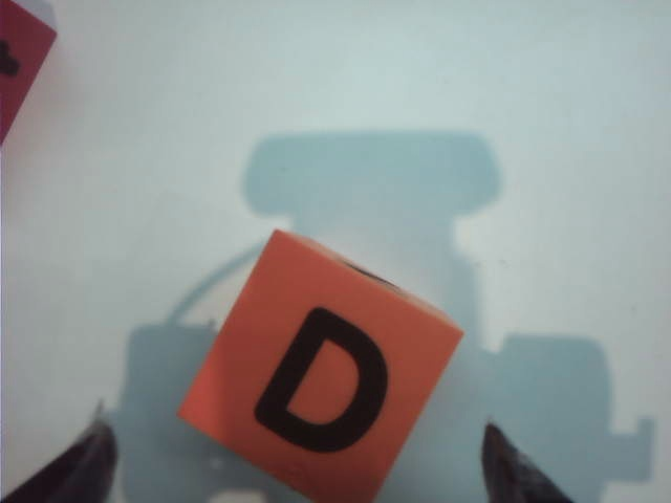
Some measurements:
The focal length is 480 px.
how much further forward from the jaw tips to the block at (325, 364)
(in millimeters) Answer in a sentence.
The approach-axis offset between the TCP and the block at (325, 364) is 19 mm.
